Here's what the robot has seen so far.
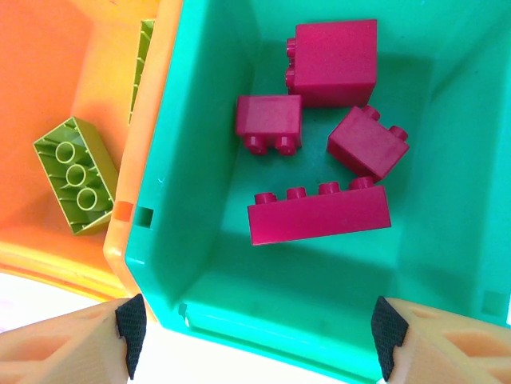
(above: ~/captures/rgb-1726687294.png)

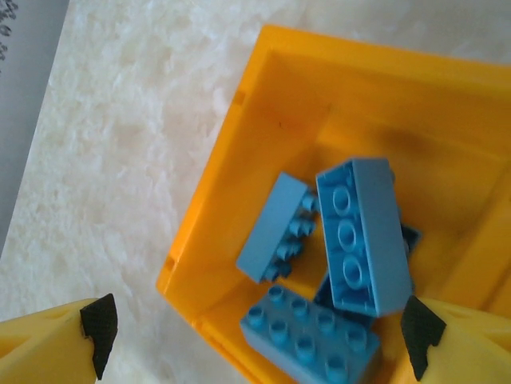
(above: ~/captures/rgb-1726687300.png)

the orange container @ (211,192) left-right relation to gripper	left
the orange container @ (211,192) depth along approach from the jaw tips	0.07 meters
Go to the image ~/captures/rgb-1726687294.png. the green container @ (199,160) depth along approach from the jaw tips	0.06 meters
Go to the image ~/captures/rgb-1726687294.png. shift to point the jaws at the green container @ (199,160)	left: 0.02 meters; up: 0.03 meters
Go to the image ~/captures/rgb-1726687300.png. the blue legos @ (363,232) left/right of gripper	right
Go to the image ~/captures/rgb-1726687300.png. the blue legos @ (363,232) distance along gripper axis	0.04 meters
